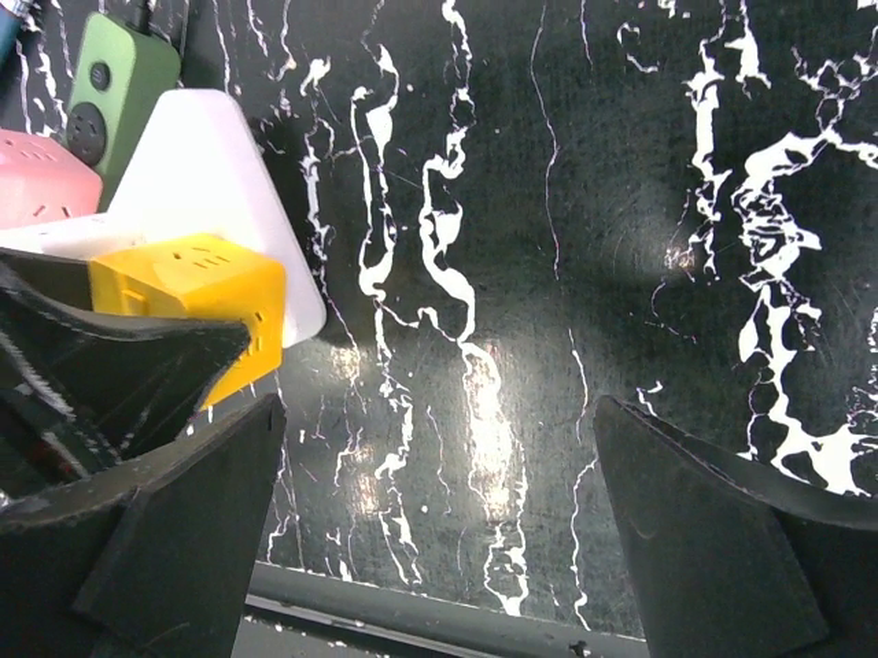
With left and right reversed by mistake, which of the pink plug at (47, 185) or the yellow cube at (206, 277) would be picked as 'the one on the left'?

the yellow cube

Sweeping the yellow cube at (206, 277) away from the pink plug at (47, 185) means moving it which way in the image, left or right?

right

